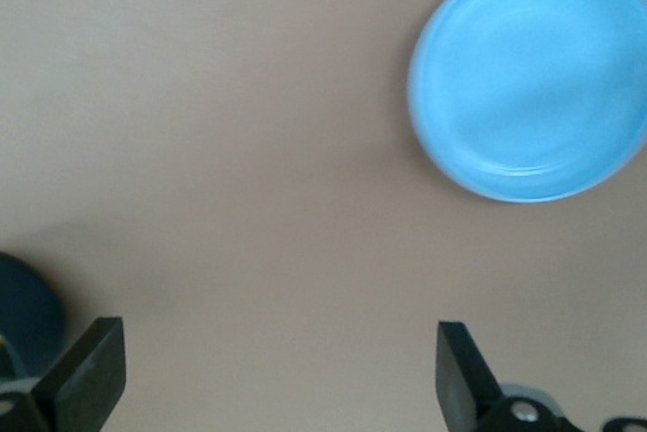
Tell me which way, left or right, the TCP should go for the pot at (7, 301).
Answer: left
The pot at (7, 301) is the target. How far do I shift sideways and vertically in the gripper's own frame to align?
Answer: left by 26.3 cm and down by 11.9 cm
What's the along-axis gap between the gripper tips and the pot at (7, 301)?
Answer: ~29.2 cm
